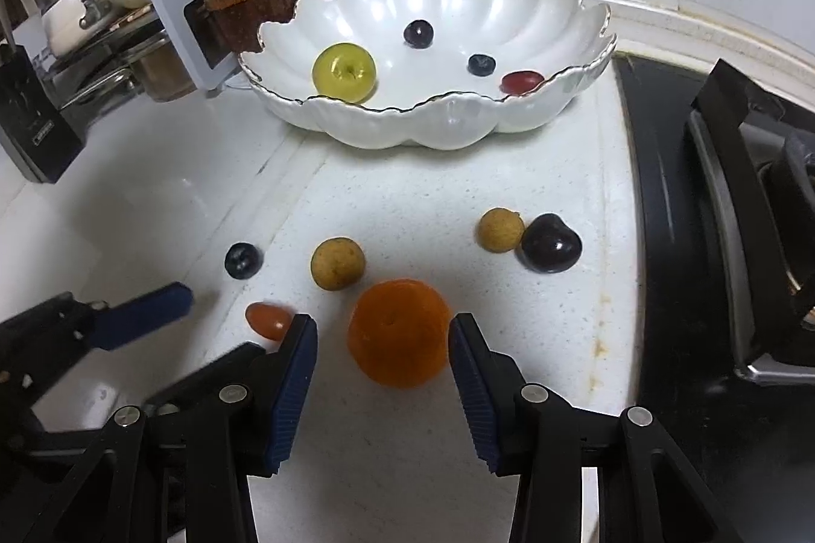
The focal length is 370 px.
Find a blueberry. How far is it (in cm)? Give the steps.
Pixel: (244, 258)
Edges: (243, 242), (243, 279)
Apparent size = 279 - 242 = 37 px
Physical size ≈ 2.1 cm
Depth = focal length · physical size / apparent size = 370 · 2.1 / 37 = 21.0 cm
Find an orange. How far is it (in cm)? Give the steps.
Pixel: (399, 323)
Edges: (393, 386), (403, 278)
Apparent size = √((403 - 393)² + (386 - 278)²) = 108 px
Physical size ≈ 4.4 cm
Depth = focal length · physical size / apparent size = 370 · 4.4 / 108 = 15.1 cm
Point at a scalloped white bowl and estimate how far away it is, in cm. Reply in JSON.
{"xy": [429, 113], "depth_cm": 16.7}
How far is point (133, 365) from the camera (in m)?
0.182
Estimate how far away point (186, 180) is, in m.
0.288
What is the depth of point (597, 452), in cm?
6.1
